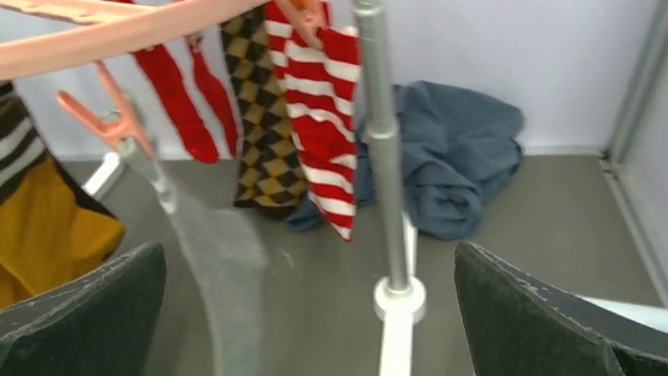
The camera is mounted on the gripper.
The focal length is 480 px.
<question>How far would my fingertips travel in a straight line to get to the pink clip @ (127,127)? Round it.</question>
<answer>Roughly 6 in.</answer>
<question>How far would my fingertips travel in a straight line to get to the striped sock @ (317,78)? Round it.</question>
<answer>Roughly 11 in.</answer>
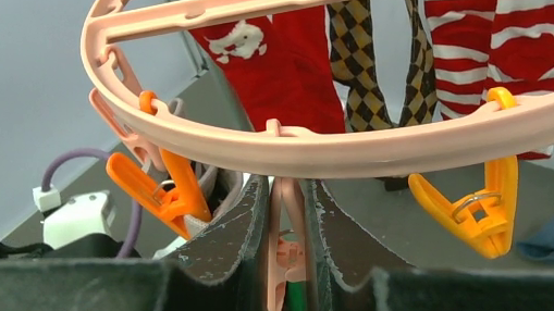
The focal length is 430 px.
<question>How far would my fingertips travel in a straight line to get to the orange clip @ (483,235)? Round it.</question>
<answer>Roughly 3 in.</answer>
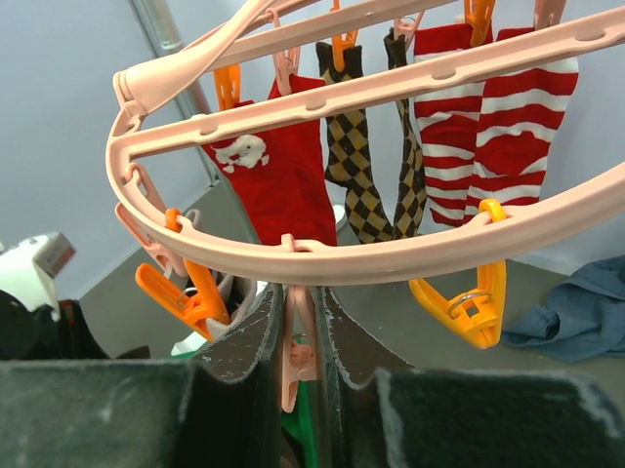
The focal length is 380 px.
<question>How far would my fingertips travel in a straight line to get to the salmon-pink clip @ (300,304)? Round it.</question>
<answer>Roughly 1 in.</answer>
